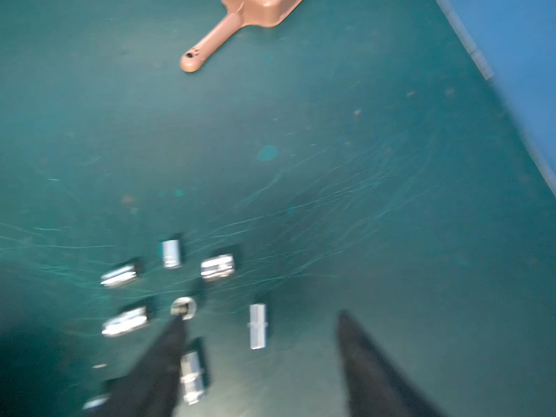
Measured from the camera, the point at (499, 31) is 10.9 in away.
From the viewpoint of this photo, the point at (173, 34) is 10.6 in away.
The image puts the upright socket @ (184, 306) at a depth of 6.9 in.
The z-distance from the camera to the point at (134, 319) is 6.4 in.
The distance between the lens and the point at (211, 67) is 10.1 in.
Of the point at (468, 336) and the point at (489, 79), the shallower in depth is the point at (468, 336).
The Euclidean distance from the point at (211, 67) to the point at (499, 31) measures 12.7 in.
